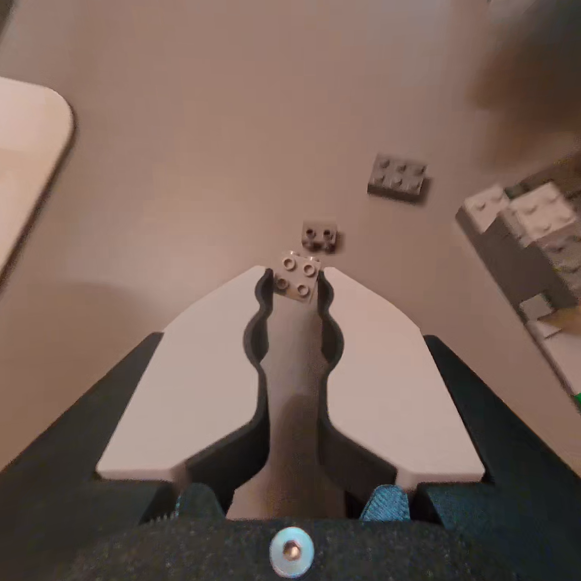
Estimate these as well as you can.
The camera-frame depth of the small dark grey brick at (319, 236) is 172 mm.
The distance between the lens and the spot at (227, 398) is 76 mm.
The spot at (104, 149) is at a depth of 212 mm.
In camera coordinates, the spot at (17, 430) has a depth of 178 mm.
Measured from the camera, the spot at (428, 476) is 62 mm away.
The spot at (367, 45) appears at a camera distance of 204 mm.
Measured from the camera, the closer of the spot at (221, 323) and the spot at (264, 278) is the spot at (221, 323).
